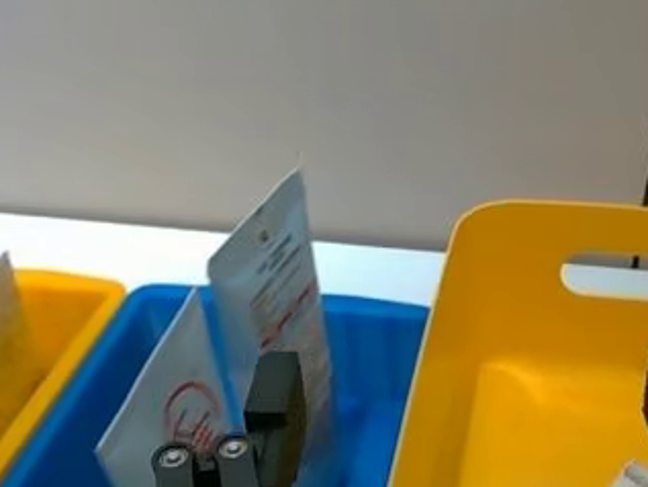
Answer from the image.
Using depth, how far is pixel (293, 86) from pixel (395, 477)? Reply in plain English. -> The estimated distance from pixel (395, 477) to pixel (293, 86) is 33.9 cm.
Guess how far pixel (409, 72) is from the lens. Reply in plain English. -> The image puts pixel (409, 72) at a depth of 53.8 cm.
Depth estimate for pixel (644, 203), please. Reply in plain English. -> The camera sees pixel (644, 203) at a depth of 55.1 cm.
Pixel (571, 134) vs pixel (510, 299): is the first one farther from the camera? -> yes
How far does pixel (293, 86) lie from the point of view of this shot? Reply in plain English. -> In this image, the depth of pixel (293, 86) is roughly 56.7 cm.
what is distance between pixel (571, 134) and pixel (634, 154)
Reply in plain English. -> From pixel (571, 134) to pixel (634, 154) it is 4.7 cm.
Which lies at a shorter distance from the camera: pixel (634, 154) or pixel (395, 477)? Reply in plain English. -> Between pixel (634, 154) and pixel (395, 477), the lens is nearest to pixel (395, 477).
